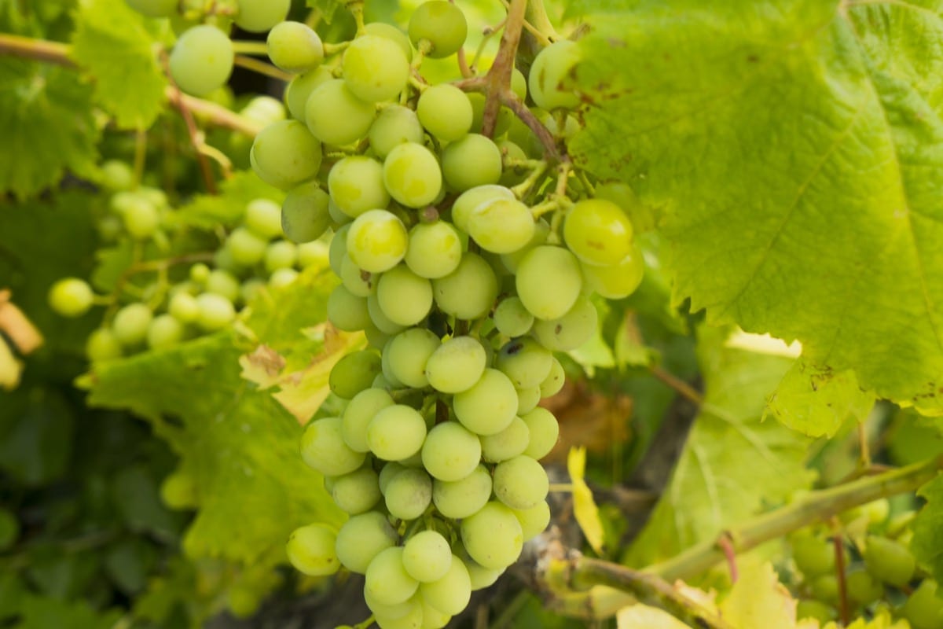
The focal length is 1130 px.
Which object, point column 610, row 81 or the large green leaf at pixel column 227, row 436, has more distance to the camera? the large green leaf at pixel column 227, row 436
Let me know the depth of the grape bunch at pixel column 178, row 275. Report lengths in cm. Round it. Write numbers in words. forty-two centimetres
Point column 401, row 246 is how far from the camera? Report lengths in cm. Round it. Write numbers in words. twenty-three centimetres
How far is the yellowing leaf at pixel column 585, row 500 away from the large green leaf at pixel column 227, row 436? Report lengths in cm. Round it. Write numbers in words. twelve centimetres
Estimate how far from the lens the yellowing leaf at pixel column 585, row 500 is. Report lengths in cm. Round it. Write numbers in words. thirty-five centimetres
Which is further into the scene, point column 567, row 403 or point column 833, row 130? point column 567, row 403
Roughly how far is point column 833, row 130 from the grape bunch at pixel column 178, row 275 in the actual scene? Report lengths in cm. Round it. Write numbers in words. twenty-seven centimetres
